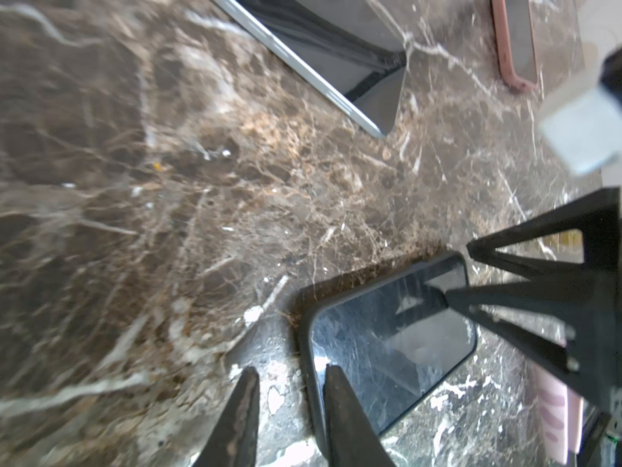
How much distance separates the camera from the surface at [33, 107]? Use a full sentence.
In this image, the depth of the surface at [33, 107] is roughly 8.0 centimeters.
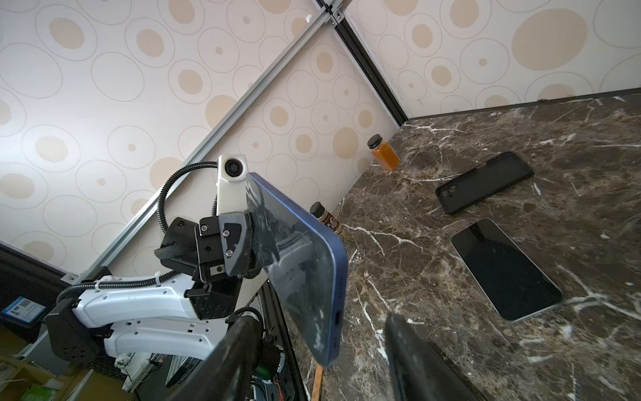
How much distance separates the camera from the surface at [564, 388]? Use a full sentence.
In this image, the depth of the surface at [564, 388] is roughly 22.3 centimeters.
